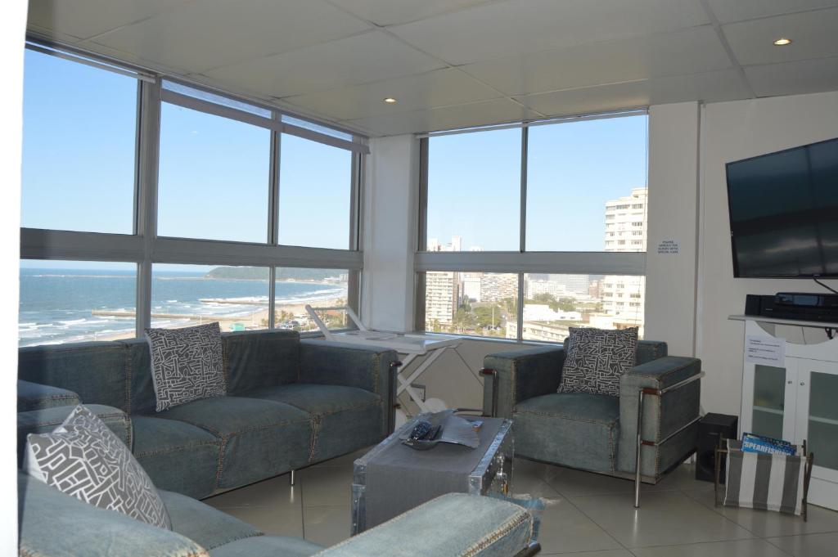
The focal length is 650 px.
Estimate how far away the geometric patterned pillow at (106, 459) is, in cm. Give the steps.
Opposite edges: (25, 444), (169, 517)
True size: about 37.0 cm
Size in the image = sqrt((169 - 25)^2 + (517 - 444)^2) = 161 px
Distance from the camera = focal length * true size / size in the image = 650 * 37.0 / 161 = 149.4 cm
